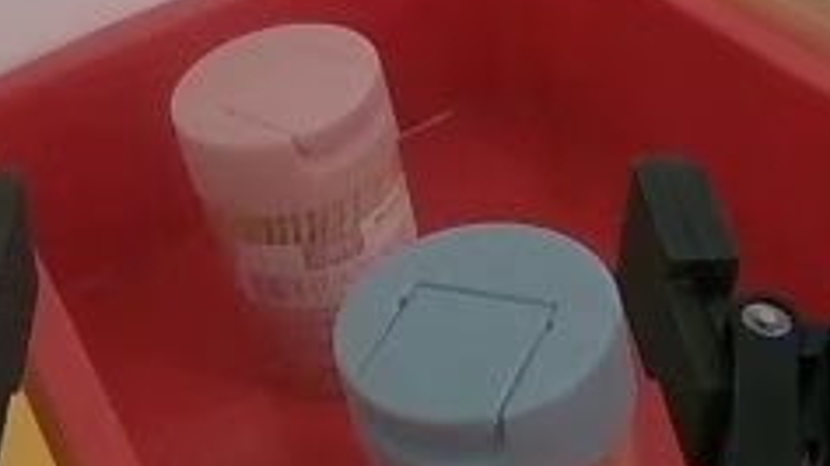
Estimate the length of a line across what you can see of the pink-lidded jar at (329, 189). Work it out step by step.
True size ≈ 4.7 cm
Edges: (210, 226), (401, 167)
Size in pixels = √((401 − 210)² + (226 − 167)²) = 200 px
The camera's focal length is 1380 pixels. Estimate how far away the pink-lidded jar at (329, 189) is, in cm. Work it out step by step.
Depth = focal length × true size ÷ size in pixels = 1380 × 4.7 ÷ 200 = 32.4 cm
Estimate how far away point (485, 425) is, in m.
0.22
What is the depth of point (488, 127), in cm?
43.3
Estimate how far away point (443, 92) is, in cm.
43.8
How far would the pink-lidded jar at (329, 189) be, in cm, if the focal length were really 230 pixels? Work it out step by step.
Depth = focal length × true size ÷ size in pixels = 230 × 4.7 ÷ 200 = 5.4 cm
